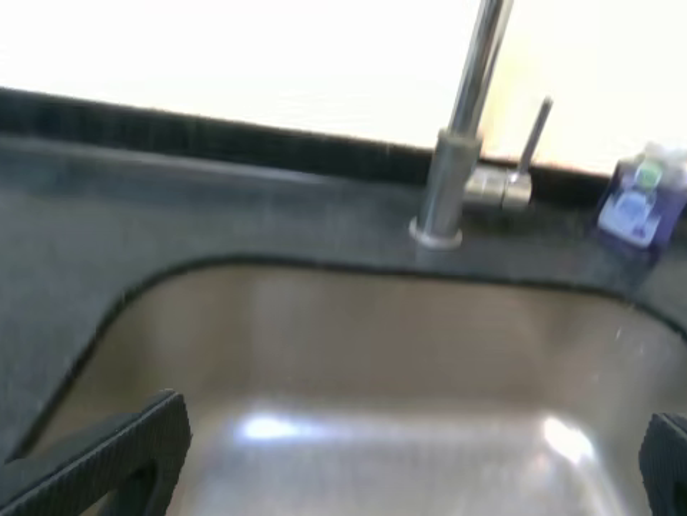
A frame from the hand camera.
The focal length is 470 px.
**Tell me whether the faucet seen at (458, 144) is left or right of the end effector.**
right

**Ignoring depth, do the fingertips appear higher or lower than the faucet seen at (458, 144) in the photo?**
lower

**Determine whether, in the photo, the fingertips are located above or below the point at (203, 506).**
above

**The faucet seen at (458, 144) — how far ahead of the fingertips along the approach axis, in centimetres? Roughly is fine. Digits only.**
30

